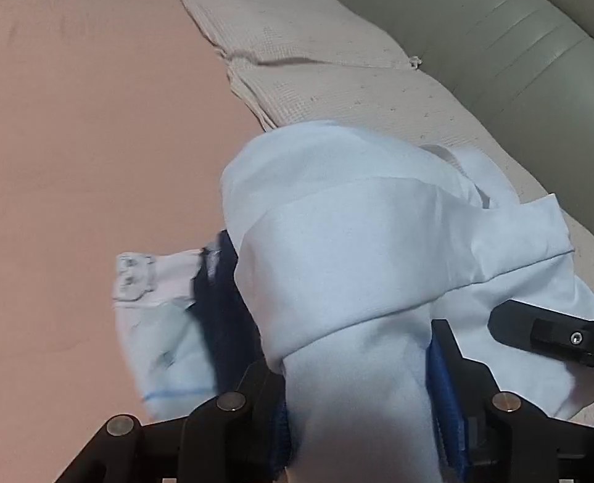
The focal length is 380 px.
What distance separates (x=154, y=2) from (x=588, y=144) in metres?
0.797

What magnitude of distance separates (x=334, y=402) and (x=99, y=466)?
6.2cm

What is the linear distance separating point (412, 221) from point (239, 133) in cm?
32.4

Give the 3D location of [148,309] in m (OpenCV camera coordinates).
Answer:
(-0.093, 0.042, 0.222)

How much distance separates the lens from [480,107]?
0.627 m

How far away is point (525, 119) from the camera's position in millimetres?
575

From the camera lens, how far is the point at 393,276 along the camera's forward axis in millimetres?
109

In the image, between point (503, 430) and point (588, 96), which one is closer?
point (503, 430)

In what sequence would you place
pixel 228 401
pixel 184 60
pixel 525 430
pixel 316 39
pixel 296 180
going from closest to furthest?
pixel 525 430 → pixel 228 401 → pixel 296 180 → pixel 184 60 → pixel 316 39

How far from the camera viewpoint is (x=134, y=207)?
0.285 meters

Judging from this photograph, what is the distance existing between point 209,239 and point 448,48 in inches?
24.86

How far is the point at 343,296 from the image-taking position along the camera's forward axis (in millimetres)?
105

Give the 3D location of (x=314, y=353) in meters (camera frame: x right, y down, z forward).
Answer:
(0.004, 0.031, 0.102)

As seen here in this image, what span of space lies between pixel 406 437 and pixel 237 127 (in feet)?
1.249

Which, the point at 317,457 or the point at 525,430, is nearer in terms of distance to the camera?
the point at 525,430

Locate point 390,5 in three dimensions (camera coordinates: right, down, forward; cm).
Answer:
(18.7, -52.6, 71.0)

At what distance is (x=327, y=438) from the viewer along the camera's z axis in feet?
0.304

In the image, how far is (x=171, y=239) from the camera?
0.935ft

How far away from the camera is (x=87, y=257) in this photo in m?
0.241

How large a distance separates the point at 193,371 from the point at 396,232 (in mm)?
144

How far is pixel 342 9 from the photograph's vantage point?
2.321 feet

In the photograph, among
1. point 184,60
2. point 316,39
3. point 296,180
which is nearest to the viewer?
point 296,180
